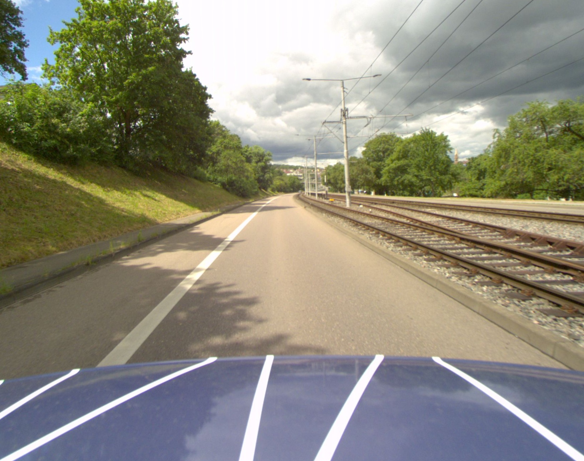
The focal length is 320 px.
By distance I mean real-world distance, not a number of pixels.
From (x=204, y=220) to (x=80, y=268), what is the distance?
35.2 feet

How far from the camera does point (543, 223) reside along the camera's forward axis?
12798mm

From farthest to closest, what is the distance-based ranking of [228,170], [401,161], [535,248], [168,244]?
[401,161] → [228,170] → [168,244] → [535,248]

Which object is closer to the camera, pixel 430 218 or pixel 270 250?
pixel 270 250

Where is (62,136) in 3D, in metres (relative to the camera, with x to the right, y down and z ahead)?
(-12.09, -4.94, 15.74)

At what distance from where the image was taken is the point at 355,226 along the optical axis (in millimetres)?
14685

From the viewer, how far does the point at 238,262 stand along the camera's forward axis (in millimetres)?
7727

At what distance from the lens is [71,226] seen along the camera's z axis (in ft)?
33.4

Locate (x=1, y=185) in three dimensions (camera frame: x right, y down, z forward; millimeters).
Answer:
(-10396, -1596, 10756)

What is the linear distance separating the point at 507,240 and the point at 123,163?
80.8 feet

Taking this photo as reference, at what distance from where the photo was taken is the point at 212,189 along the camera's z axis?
39513mm

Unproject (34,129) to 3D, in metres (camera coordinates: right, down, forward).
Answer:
(-12.46, -4.86, 14.35)

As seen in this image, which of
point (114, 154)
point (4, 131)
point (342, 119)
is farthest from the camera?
point (342, 119)

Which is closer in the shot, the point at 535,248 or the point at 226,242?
the point at 535,248

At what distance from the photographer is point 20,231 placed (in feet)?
27.5

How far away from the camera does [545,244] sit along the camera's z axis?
8.22 m

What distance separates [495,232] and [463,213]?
26.8ft

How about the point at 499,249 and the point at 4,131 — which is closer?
the point at 499,249

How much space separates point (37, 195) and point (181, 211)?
27.9 ft

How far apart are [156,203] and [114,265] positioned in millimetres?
12665

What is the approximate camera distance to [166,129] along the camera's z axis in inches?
1054

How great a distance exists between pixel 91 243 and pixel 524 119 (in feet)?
125

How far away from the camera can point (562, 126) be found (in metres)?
33.1
